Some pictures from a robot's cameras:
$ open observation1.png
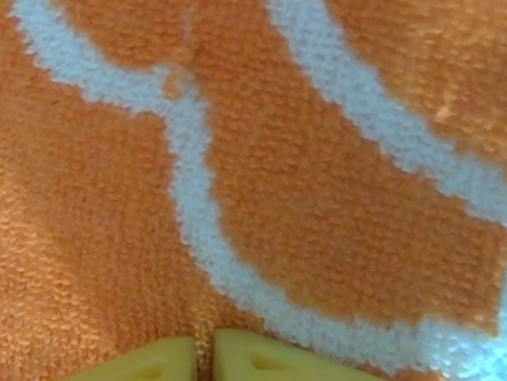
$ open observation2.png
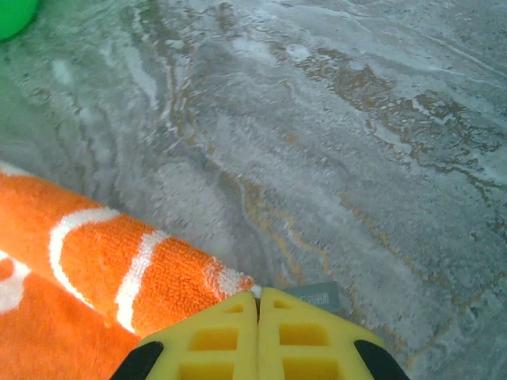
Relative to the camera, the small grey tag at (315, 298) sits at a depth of fifteen centimetres.
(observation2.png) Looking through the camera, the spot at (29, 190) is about twelve centimetres away.
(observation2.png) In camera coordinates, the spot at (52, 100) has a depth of twenty-four centimetres.
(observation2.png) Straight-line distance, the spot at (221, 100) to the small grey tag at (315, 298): thirteen centimetres.
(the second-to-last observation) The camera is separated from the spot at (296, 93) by nine centimetres.
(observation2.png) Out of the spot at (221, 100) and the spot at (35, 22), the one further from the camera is the spot at (35, 22).
